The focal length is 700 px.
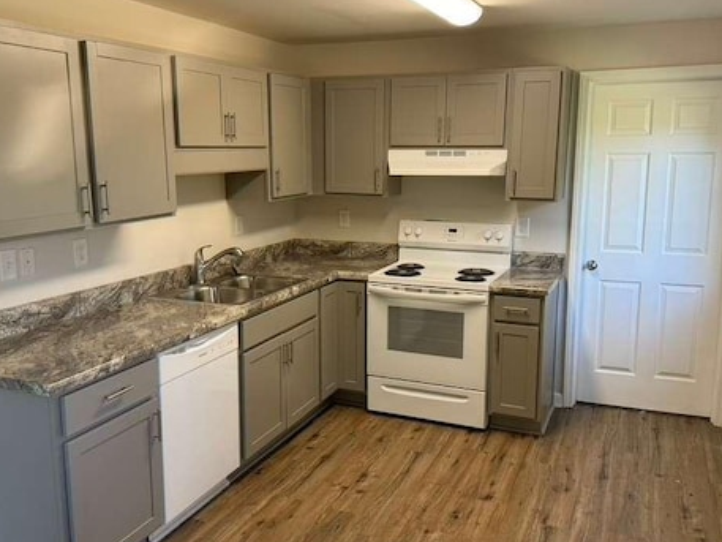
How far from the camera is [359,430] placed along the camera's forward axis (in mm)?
4131

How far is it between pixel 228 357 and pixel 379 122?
75.3 inches

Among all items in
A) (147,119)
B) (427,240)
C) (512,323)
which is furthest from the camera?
(427,240)

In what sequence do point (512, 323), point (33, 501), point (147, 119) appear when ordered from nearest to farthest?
point (33, 501) → point (147, 119) → point (512, 323)

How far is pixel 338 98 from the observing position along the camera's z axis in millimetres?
4468

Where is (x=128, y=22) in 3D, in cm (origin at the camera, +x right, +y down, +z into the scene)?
(-111, -119, 334)

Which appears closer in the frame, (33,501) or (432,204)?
(33,501)

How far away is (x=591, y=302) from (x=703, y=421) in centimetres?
97

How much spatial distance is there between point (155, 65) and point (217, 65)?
496 mm

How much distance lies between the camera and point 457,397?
413 centimetres

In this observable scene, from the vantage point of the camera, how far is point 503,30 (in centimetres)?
429

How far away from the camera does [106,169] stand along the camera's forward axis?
279 centimetres

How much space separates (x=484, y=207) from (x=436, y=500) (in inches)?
78.4

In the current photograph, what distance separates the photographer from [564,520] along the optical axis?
314cm

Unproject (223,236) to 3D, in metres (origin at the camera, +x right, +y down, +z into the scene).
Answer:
(-0.84, -0.21, 4.23)

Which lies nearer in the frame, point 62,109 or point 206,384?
point 62,109

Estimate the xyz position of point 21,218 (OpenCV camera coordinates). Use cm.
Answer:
(-120, -18, 245)

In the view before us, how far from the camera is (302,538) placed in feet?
9.81

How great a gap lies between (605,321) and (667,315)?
36cm

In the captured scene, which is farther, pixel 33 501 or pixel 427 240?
pixel 427 240

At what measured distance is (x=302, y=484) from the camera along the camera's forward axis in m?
3.46

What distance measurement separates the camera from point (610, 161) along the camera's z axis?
4.24 m

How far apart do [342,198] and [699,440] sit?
2709 millimetres
